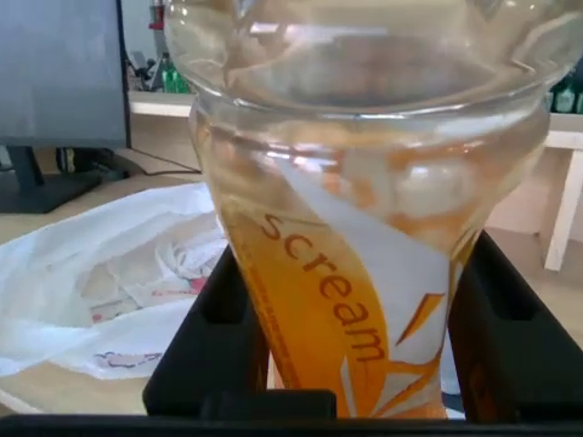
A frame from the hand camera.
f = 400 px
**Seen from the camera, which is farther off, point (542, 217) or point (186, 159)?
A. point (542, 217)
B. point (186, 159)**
B

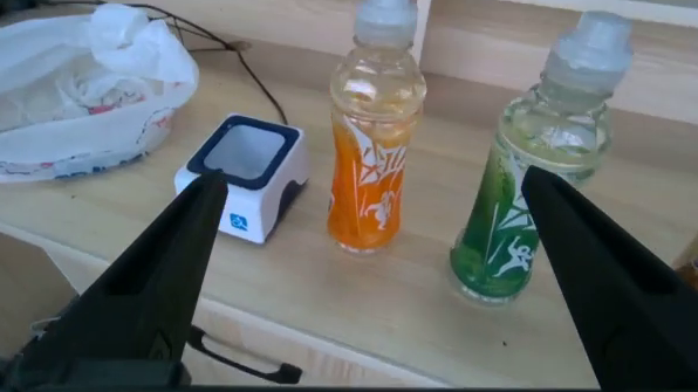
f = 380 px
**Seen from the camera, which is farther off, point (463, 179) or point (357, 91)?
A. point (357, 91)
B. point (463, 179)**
B

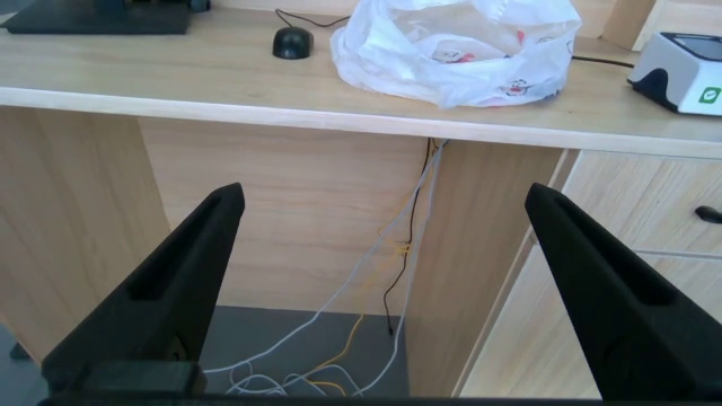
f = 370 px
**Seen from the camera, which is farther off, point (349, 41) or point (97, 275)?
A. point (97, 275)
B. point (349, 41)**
A

